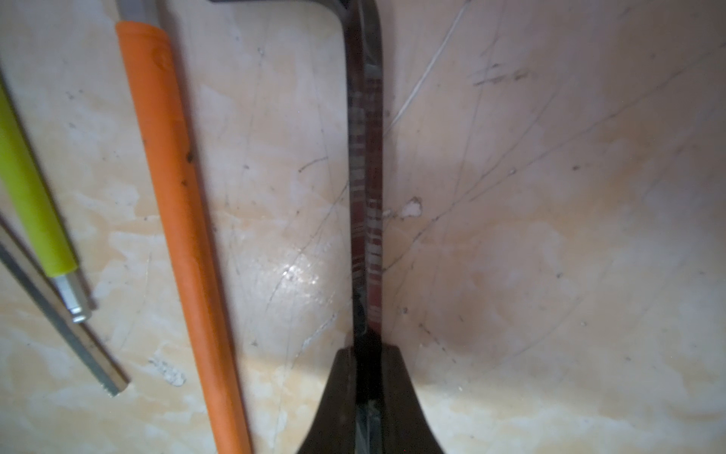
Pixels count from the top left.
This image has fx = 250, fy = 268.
- Can you tell how far the black hex key at (363, 176) is from the camera?
- about 0.08 m
- Checking: how far is the orange hex key at (176, 196) from my camera right now?
- about 0.08 m
- Estimate the true distance between the spot at (637, 84) and the orange hex key at (176, 196).
- about 0.14 m
